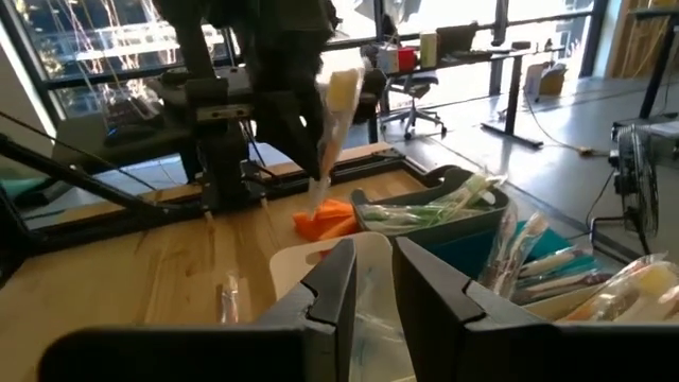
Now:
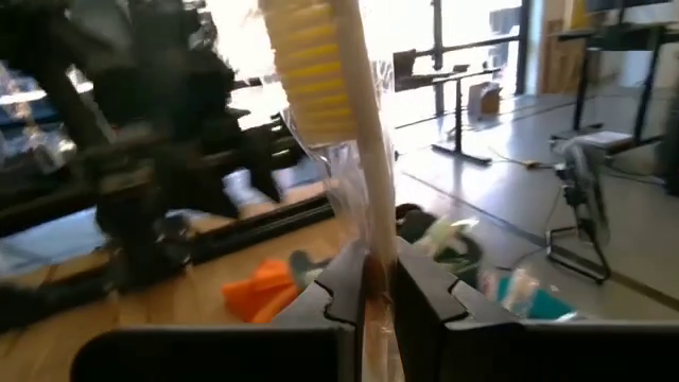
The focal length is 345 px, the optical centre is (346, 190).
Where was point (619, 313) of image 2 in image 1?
hidden
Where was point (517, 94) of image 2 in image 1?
[582, 77]
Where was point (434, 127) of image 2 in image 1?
[486, 106]
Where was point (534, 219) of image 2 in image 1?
[578, 204]
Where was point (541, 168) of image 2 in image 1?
[597, 155]
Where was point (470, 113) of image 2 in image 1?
[527, 93]
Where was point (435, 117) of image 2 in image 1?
[488, 95]
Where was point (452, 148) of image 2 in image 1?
[503, 128]
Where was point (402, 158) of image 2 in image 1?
[450, 135]
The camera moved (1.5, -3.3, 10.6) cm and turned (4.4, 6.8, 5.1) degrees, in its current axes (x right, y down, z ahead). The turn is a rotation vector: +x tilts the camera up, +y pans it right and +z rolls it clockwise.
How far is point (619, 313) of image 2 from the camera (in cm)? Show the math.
In image 1: hidden, so can't triangulate
Depth by eye ≈ 141.1 cm
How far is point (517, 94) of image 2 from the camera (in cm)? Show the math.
In image 1: (582, 77)
Lens distortion: small
With the camera's turn undone = (582, 77) rotated by (-4.4, -6.8, -5.1) degrees = (513, 95)
Parallax in x = 513 - 517 = -4 px, too small to triangulate
Depth by eye ≈ 511.6 cm
